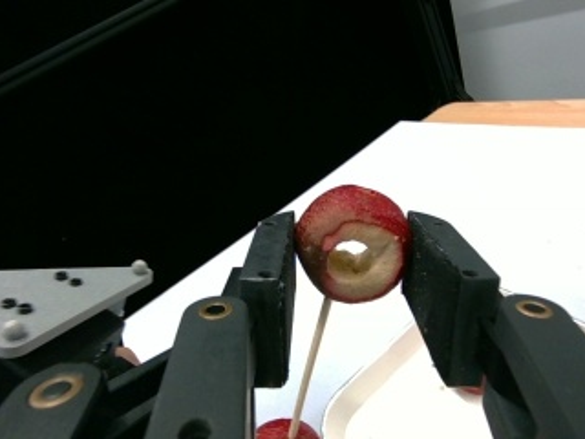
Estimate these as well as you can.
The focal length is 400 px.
> Which of the surface at <64, 44> and the surface at <432, 390> is the camera farther from?
the surface at <64, 44>
> depth of the surface at <364, 64>
Roughly is fine.
142 cm
> Need to know how much deeper the surface at <509, 125> is than the surface at <372, 364>. Roughly is fine.
23 cm
